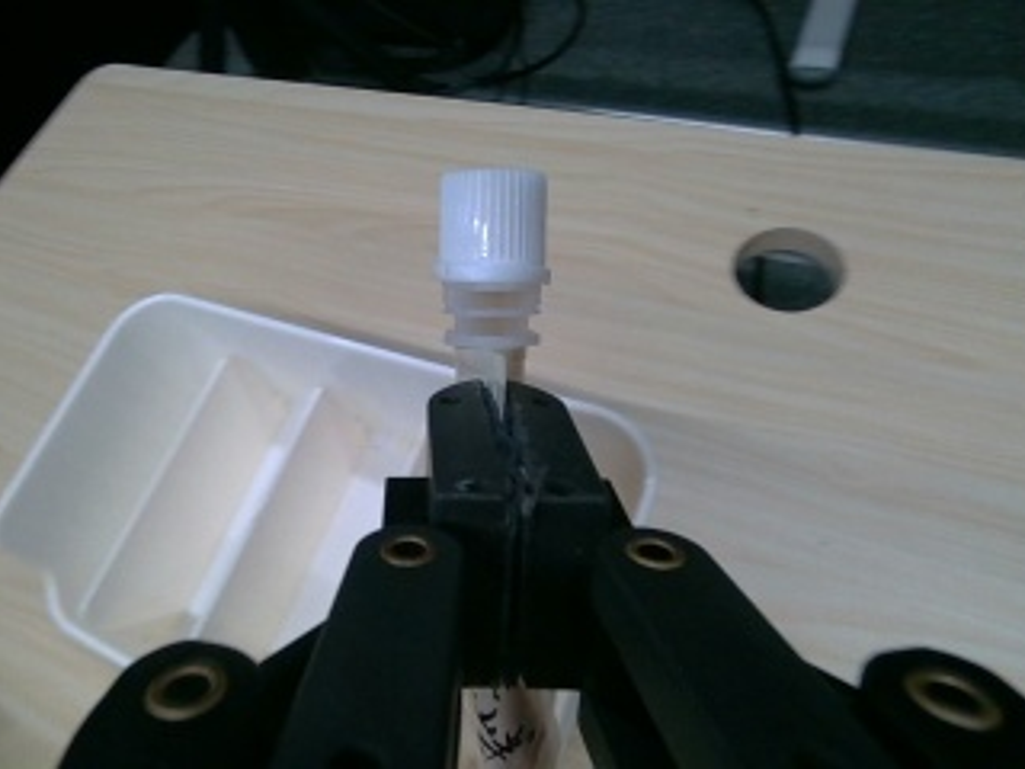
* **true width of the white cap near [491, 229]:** 0.6 inches
